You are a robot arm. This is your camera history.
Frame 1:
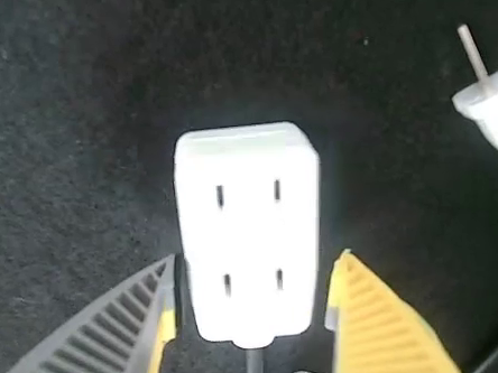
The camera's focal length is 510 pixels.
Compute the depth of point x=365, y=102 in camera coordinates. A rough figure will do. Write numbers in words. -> five inches
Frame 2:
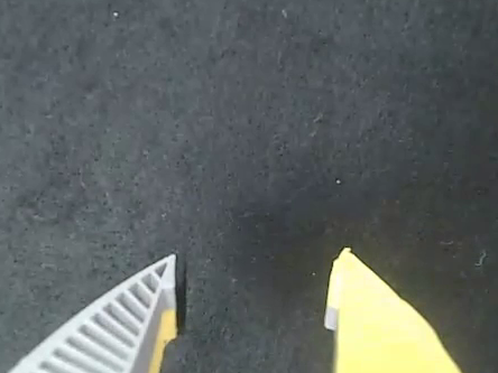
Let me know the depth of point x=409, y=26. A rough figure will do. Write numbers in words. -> five inches
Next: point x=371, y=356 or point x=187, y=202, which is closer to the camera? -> point x=371, y=356
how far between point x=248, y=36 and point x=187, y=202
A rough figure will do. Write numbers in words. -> two inches
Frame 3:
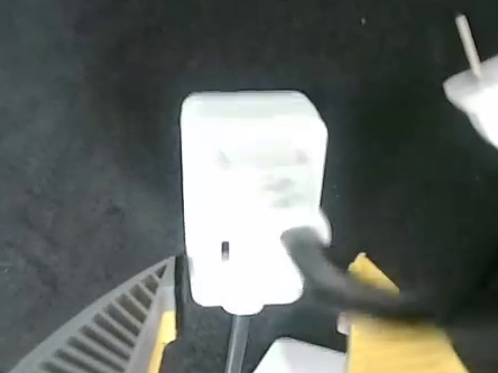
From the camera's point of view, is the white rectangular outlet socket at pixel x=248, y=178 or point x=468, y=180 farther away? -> point x=468, y=180
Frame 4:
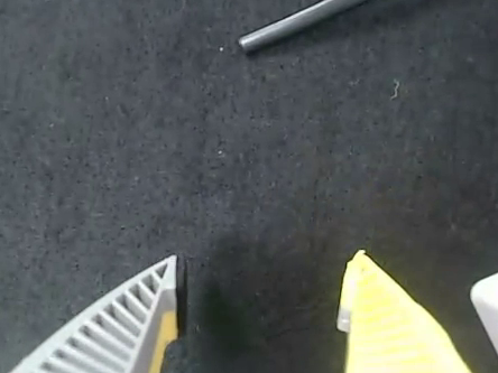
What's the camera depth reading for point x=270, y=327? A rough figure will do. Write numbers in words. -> five inches
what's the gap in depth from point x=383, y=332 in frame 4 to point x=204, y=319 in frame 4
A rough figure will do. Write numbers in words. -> one inch
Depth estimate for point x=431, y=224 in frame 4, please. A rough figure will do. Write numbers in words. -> five inches
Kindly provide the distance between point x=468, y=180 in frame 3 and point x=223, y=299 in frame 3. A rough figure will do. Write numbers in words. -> three inches
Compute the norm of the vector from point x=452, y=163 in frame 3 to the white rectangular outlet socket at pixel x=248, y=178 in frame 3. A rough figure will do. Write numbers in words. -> two inches
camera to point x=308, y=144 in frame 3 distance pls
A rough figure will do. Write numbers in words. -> four inches
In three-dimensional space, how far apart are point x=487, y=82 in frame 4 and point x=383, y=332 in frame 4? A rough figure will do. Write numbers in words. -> three inches
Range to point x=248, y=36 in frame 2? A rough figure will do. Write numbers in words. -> five inches
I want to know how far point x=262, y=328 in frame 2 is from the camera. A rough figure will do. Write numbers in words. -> six inches
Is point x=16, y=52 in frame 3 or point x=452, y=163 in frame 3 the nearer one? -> point x=16, y=52 in frame 3
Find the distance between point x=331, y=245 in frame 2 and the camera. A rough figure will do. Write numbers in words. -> six inches
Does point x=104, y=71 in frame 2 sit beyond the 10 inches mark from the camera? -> no
